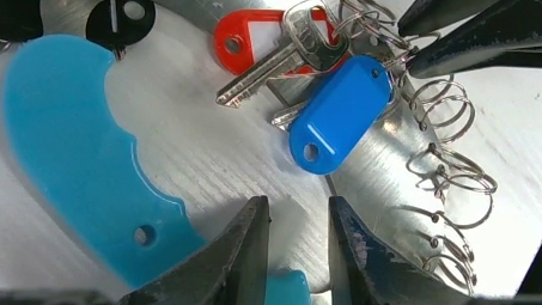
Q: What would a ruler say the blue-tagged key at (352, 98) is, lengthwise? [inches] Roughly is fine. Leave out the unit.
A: 2
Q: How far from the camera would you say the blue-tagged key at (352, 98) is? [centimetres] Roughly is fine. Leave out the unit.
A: 16
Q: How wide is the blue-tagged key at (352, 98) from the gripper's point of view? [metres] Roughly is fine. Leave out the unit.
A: 0.02
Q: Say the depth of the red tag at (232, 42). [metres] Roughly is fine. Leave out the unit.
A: 0.15
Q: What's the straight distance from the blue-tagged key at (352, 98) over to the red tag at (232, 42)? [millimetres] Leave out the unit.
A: 44
